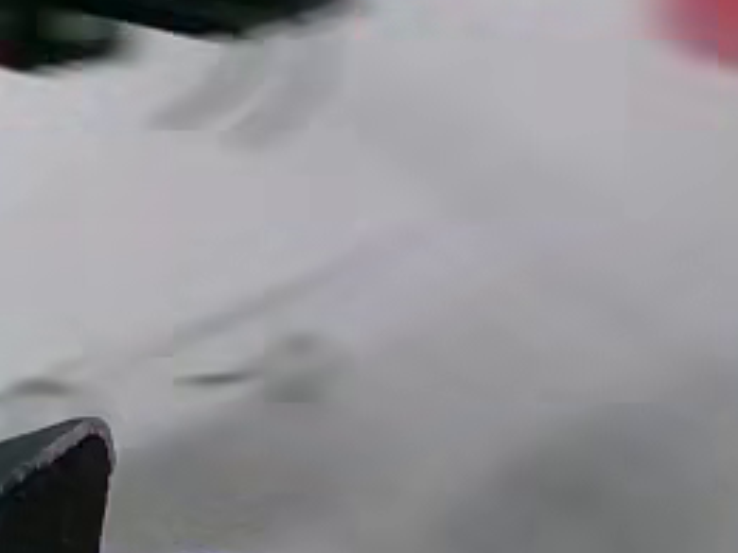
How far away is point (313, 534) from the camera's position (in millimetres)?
360

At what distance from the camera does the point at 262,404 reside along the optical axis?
41.6 cm

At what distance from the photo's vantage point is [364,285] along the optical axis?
463 millimetres

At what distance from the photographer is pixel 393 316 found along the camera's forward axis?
1.461ft

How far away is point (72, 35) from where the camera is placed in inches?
10.90

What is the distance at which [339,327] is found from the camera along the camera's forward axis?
445mm
